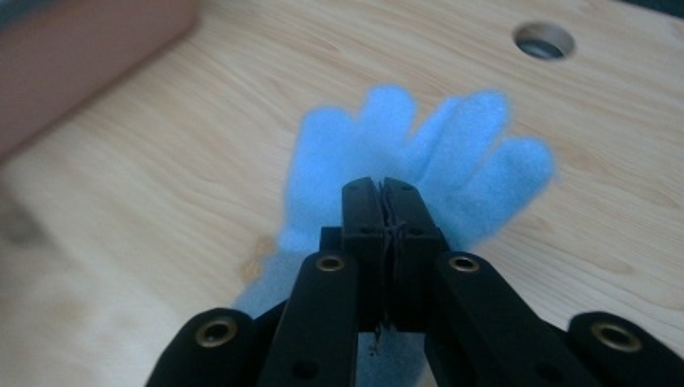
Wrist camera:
Could you estimate how far the spot at [266, 166] is from the camera?
A: 357 mm
B: 241 mm
B
Could you estimate how far the spot at [352, 278] is from the camera?
A: 70 mm
B: 15 mm
C: 150 mm
D: 32 mm
A
Could you estimate how far the spot at [79, 360] is from the camera?
A: 186 mm
B: 85 mm
C: 889 mm
D: 407 mm
A
Could you estimate how far the spot at [191, 215] is from the camera?
A: 623 mm
B: 316 mm
C: 444 mm
D: 225 mm
D
Could you estimate how far the spot at [557, 157] is from the camera?
A: 367 mm
B: 234 mm
B
